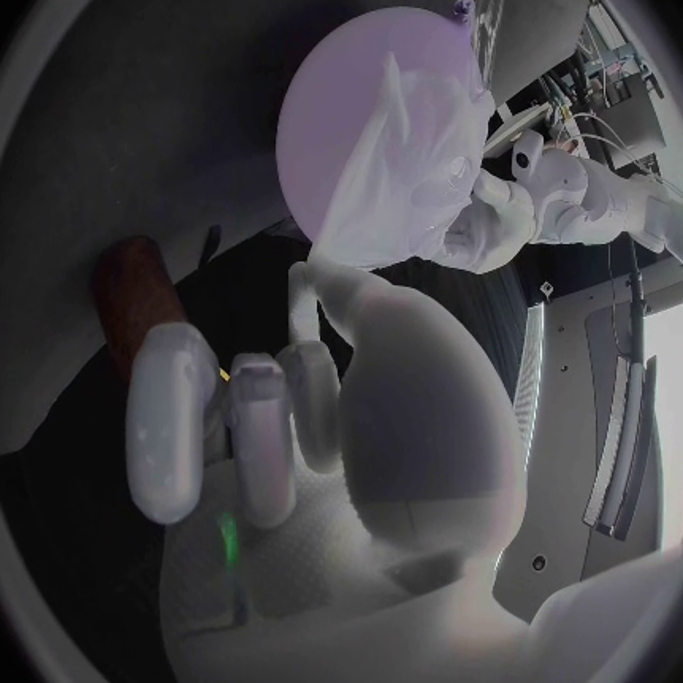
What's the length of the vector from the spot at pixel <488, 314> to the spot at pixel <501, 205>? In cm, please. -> 143.7 centimetres
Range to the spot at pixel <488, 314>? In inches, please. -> 52.2 inches
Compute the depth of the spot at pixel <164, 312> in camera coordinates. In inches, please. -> 5.6 inches
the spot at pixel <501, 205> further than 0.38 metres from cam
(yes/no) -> no
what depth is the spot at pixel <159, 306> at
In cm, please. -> 14.2 centimetres
